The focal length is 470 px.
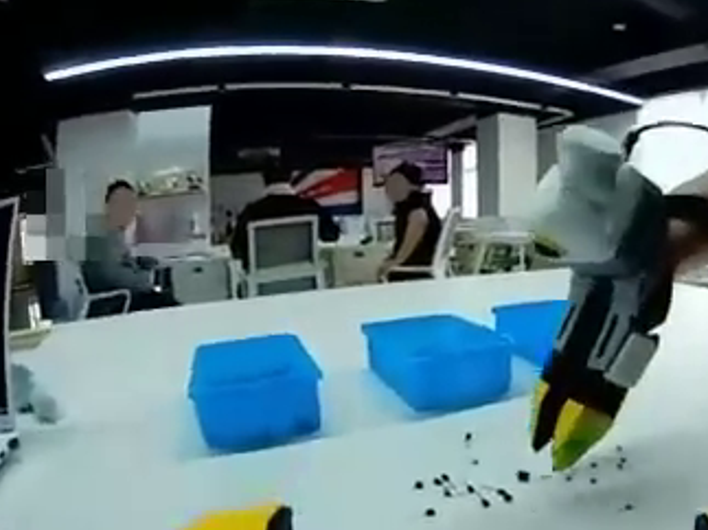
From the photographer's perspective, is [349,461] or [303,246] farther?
[303,246]

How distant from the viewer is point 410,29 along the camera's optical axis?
3512 mm

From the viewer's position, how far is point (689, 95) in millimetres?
3862

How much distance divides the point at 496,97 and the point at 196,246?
11.430 feet

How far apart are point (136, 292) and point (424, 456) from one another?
2.632 metres

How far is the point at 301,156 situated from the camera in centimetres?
516.7

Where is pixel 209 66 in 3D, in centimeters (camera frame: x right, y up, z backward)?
(-151.1, 190.7, -409.0)

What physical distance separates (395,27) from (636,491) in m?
3.851

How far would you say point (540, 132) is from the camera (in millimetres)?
5118

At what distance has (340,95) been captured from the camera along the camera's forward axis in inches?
197.25

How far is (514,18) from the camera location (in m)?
3.179

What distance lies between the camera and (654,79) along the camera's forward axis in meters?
3.958

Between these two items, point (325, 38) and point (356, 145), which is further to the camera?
point (356, 145)

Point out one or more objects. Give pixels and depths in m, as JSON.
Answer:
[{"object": "scattered resistors", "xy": [481, 489], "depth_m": 0.274}]

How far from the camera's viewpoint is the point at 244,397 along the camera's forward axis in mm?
375

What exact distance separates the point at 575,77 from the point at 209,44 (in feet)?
11.753

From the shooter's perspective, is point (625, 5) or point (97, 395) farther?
point (625, 5)

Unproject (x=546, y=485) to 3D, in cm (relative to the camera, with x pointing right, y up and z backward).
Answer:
(12.4, -14.9, -26.5)
